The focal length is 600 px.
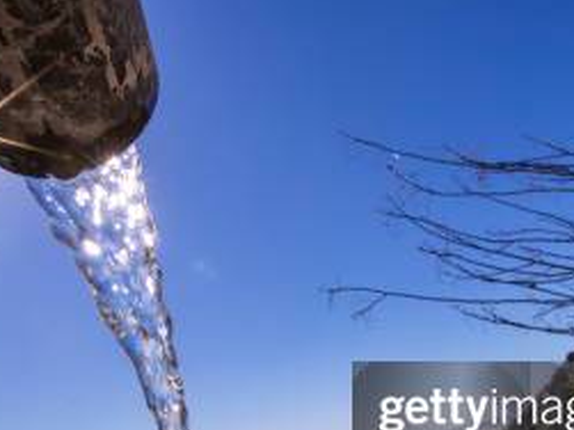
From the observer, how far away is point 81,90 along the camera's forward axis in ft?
2.28

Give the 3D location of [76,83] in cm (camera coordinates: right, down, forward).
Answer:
(-25, -15, 69)

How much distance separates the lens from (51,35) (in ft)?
2.09

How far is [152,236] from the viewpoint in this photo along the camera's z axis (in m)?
1.70

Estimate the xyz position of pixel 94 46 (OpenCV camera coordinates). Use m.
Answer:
(-0.23, -0.19, 0.69)

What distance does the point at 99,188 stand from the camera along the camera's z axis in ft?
4.38

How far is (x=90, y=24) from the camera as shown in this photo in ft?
2.23

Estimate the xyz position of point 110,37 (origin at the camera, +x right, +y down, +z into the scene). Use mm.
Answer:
(-216, -207, 719)

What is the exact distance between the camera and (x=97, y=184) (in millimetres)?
1295

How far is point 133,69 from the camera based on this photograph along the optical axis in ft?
2.55

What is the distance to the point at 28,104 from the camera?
674mm

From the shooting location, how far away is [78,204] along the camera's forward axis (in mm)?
1351
